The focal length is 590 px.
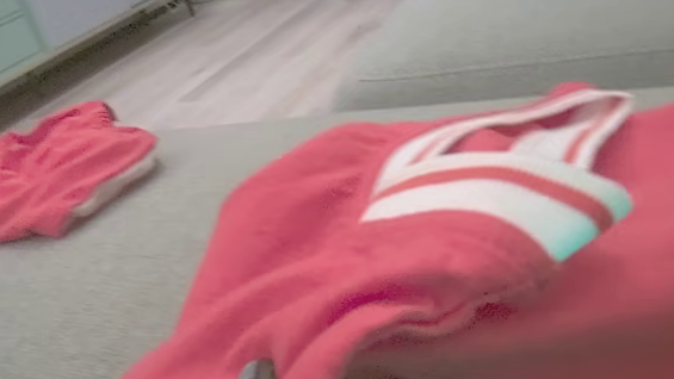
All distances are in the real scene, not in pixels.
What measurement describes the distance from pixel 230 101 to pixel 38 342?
1619mm

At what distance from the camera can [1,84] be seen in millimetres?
2180

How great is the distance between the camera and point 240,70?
6.858 feet

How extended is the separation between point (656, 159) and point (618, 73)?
0.359m

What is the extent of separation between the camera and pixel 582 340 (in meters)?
0.116

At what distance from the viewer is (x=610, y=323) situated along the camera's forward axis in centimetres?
11.5

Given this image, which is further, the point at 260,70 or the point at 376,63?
the point at 260,70

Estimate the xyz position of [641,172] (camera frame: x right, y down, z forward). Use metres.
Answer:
(0.088, -0.004, 0.184)

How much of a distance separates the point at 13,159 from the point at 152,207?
0.169 m

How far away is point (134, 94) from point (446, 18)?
177.9cm

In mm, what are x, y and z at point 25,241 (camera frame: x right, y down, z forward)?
(-193, 30, 352)

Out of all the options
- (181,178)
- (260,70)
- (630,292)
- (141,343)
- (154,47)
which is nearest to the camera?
(630,292)

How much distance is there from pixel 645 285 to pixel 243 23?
109.76 inches

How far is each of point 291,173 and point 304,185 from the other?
1.0cm

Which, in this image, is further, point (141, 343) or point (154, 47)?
point (154, 47)

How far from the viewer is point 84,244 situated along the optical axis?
1.067ft

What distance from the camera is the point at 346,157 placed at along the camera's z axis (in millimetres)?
207

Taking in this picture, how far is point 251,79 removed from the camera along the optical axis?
1.975 meters

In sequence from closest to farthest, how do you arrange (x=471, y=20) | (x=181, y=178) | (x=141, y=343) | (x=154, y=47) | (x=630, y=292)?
(x=630, y=292)
(x=141, y=343)
(x=181, y=178)
(x=471, y=20)
(x=154, y=47)

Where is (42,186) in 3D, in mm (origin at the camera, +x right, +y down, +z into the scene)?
(-183, -3, 360)

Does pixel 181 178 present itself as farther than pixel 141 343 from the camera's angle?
Yes

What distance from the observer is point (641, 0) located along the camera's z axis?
1.783 feet

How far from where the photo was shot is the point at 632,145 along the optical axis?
202 mm
